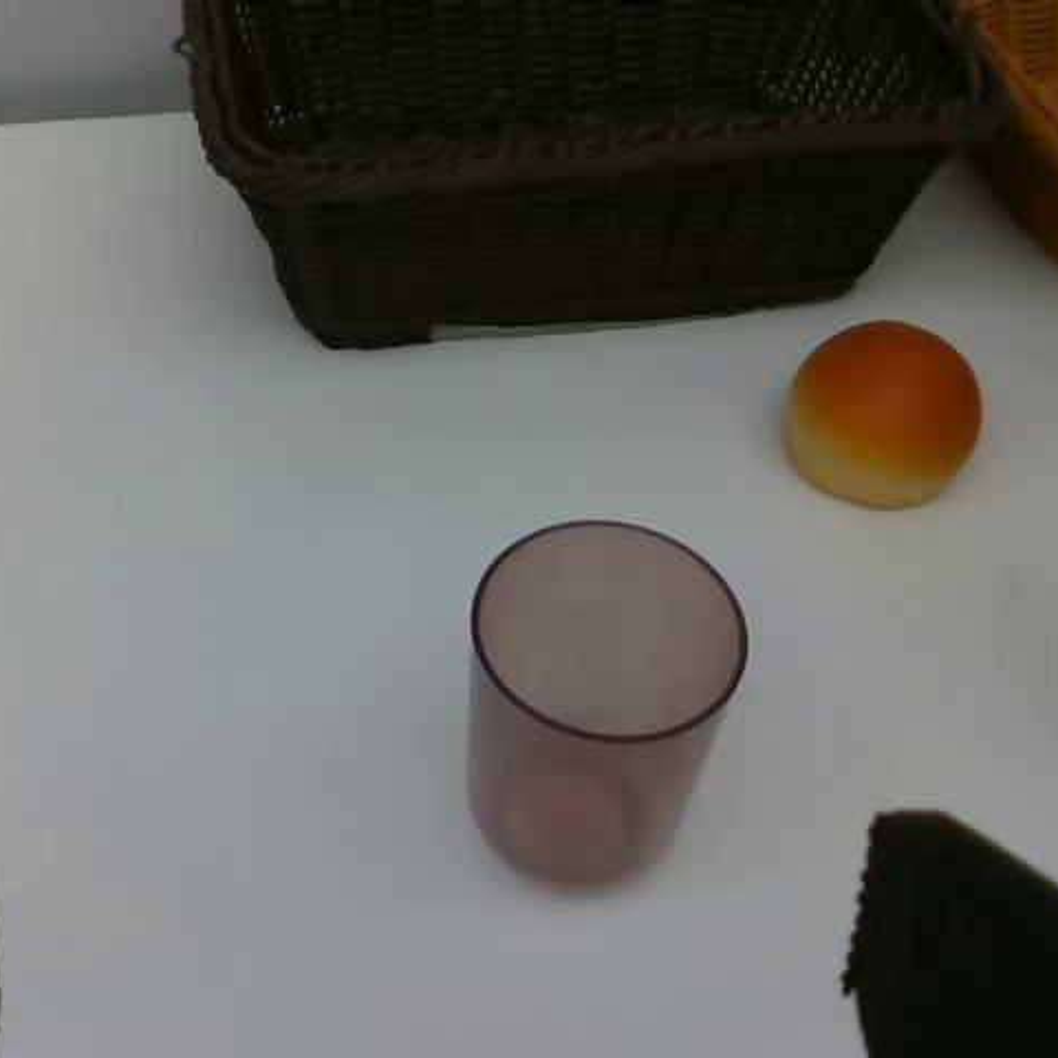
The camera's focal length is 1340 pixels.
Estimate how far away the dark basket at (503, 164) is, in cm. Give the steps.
True span ≈ 25.2 cm
Edges: (221, 174), (929, 174)
Apparent span = 929 - 221 = 708 px
Distance = focal length · true span / apparent span = 1340 · 25.2 / 708 = 47.7 cm
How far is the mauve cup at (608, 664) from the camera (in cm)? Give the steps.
True span ≈ 10.2 cm
Edges: (602, 883), (612, 524)
Apparent span = √((612 - 602)² + (883 - 524)²) = 359 px
Distance = focal length · true span / apparent span = 1340 · 10.2 / 359 = 38.1 cm
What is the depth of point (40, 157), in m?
0.62
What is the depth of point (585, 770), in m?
0.33
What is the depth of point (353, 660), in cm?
44.2
